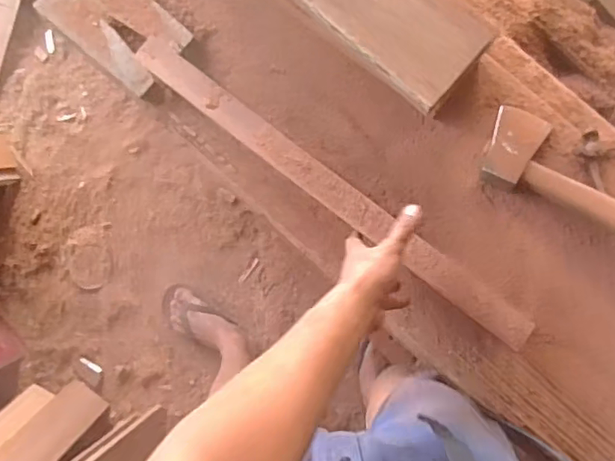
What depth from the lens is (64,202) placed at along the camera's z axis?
142.7 cm

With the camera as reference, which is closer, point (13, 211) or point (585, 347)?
point (585, 347)

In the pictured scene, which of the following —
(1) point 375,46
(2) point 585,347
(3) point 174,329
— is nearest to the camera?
(1) point 375,46

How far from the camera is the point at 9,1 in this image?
1.397 m

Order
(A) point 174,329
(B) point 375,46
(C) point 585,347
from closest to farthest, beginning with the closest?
(B) point 375,46 < (C) point 585,347 < (A) point 174,329

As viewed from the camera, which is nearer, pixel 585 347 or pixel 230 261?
pixel 585 347

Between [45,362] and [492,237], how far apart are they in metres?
1.196

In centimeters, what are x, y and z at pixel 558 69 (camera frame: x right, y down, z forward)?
(38.6, -24.7, 80.5)

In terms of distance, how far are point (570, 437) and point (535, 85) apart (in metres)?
0.478

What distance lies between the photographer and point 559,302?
0.718 m

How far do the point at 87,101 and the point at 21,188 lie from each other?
27.5cm

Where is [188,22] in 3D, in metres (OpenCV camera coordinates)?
(-0.168, -0.296, 0.779)

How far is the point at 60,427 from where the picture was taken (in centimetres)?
134.8

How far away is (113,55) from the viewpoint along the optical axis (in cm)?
77.0

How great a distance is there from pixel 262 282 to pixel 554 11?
0.914 metres

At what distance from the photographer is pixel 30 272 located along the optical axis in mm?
1434

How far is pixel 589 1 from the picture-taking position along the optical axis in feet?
2.702

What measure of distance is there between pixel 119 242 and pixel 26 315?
0.286 metres

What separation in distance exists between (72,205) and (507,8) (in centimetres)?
113.1

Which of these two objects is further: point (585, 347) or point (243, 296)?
point (243, 296)

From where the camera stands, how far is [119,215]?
1.422m

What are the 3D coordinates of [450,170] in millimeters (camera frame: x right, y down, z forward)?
(197, -82, 736)

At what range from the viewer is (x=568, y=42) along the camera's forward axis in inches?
30.63
